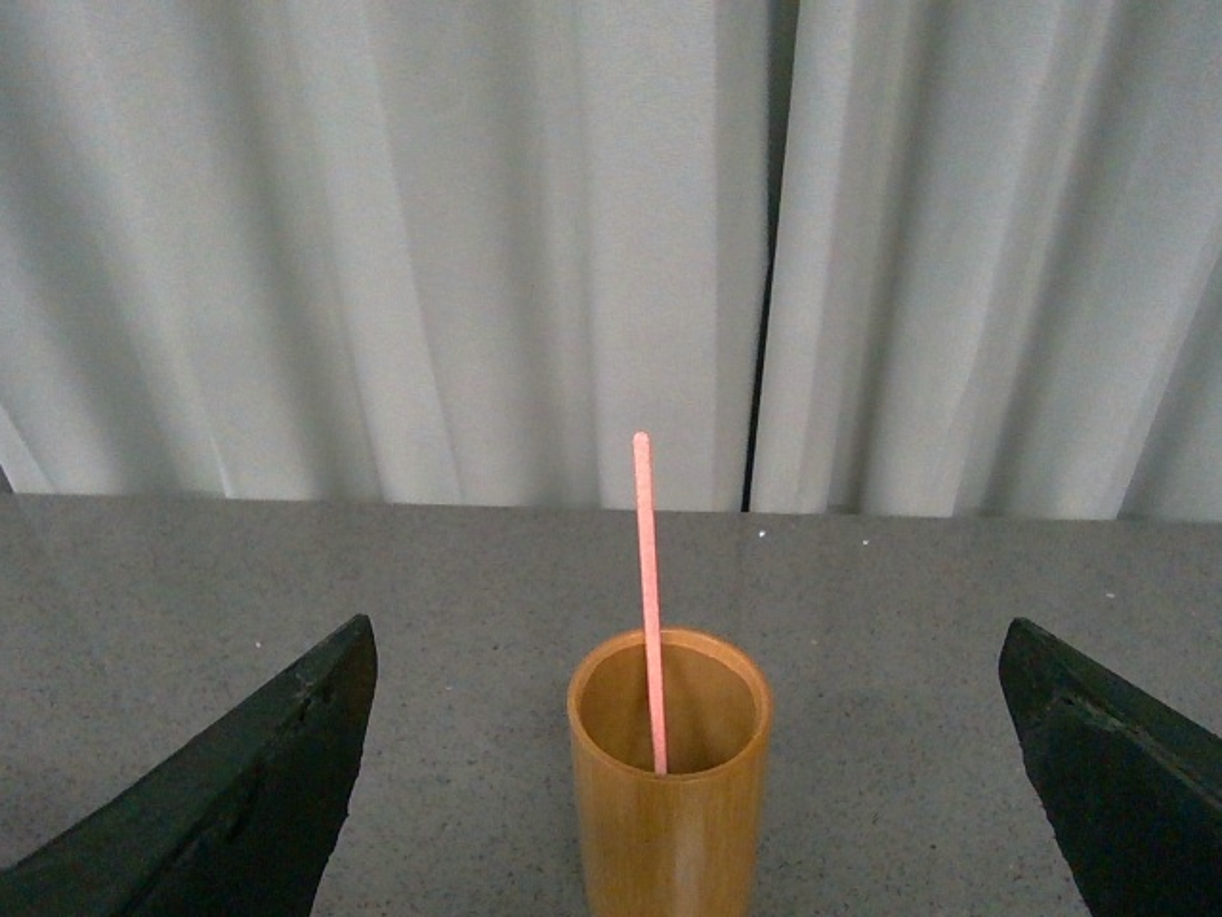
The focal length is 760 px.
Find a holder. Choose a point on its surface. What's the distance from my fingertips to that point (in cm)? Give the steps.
Where the fingertips would meet: at (672, 639), depth ≈ 10.0 cm
Holder: at (671, 803), depth ≈ 27.0 cm
Ahead = object depth − fingertip depth = 27.0 − 10.0 = 17.0 cm
Right of the fingertips ≈ 1.3 cm
Down from the fingertips ≈ 9.7 cm
Distance = √(ahead² + right² + down²) = √(17.0² + 1.3² + 9.7²) = 19.6 cm
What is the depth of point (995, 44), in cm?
47.0
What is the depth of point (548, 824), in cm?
39.5
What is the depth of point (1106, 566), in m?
0.580
